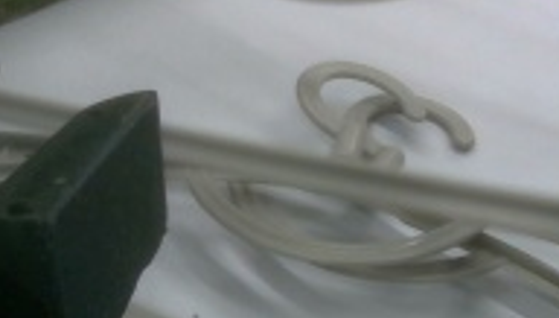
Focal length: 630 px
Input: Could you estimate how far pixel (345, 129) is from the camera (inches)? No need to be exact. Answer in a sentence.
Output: Along the camera's viewing axis, pixel (345, 129) is 12 in out.
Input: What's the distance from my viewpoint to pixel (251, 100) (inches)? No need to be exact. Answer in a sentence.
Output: Pixel (251, 100) lies at roughly 13 in from the camera.
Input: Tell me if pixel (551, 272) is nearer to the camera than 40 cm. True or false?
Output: true
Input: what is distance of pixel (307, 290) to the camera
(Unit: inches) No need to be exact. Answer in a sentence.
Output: The distance from the camera to pixel (307, 290) is 10 in.
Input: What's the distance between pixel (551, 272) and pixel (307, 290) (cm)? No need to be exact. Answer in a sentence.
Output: Pixel (551, 272) and pixel (307, 290) sit about 9 cm from each other.
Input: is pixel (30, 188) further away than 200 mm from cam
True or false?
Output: false
